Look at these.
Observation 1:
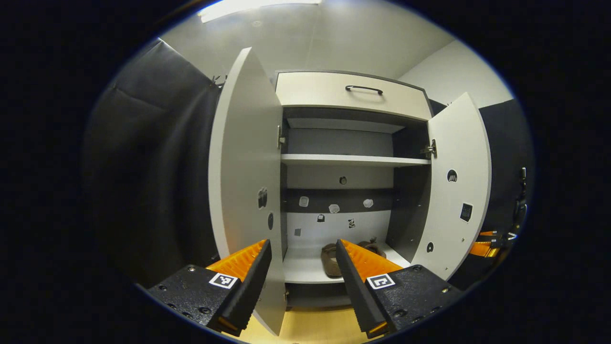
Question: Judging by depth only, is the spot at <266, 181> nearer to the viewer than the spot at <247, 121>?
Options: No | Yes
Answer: No

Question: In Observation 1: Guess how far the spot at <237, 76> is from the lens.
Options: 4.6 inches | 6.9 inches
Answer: 4.6 inches

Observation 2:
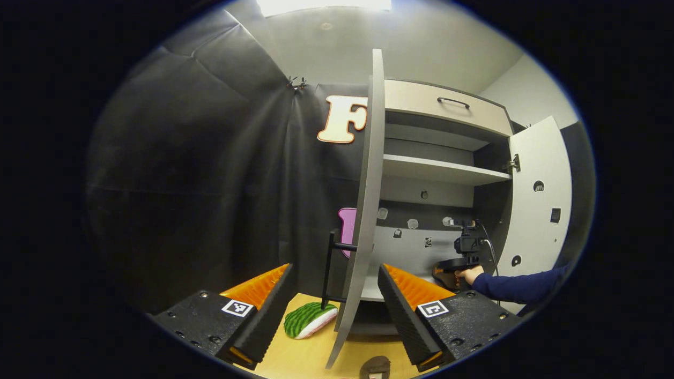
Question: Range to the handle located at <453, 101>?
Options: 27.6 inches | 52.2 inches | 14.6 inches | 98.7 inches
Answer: 14.6 inches

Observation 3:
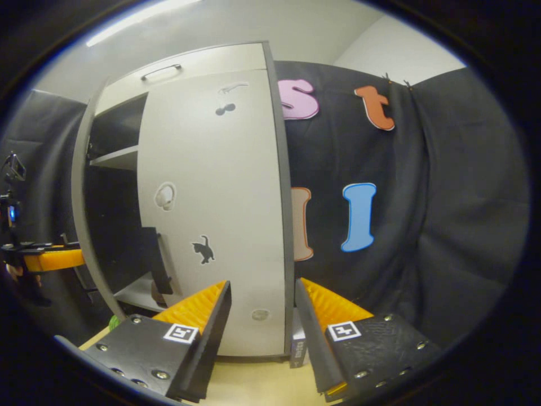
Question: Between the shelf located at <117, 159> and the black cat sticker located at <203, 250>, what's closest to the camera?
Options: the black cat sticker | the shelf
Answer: the black cat sticker

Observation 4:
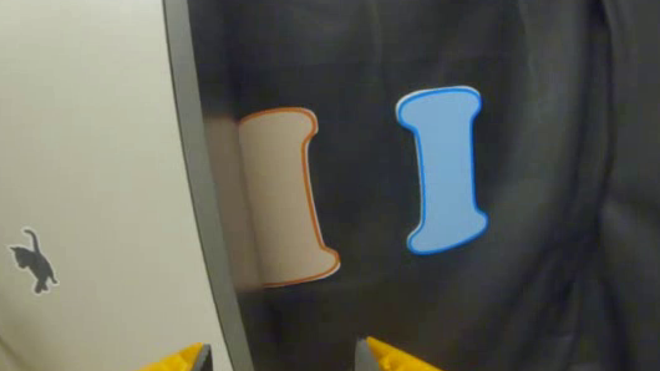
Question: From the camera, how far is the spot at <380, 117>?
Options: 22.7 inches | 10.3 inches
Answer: 22.7 inches

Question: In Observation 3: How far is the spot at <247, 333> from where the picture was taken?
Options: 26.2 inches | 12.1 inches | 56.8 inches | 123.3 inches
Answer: 12.1 inches

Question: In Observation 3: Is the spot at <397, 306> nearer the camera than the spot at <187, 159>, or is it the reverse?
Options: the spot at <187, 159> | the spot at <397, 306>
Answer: the spot at <187, 159>

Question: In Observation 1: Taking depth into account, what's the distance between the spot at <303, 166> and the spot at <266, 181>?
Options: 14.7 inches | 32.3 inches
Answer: 14.7 inches

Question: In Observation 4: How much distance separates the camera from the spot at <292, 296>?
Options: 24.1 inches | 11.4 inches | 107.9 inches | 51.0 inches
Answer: 24.1 inches

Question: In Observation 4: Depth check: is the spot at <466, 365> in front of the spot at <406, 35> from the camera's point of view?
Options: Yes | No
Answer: No

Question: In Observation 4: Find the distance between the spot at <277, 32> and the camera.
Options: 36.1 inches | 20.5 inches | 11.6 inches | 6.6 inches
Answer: 20.5 inches

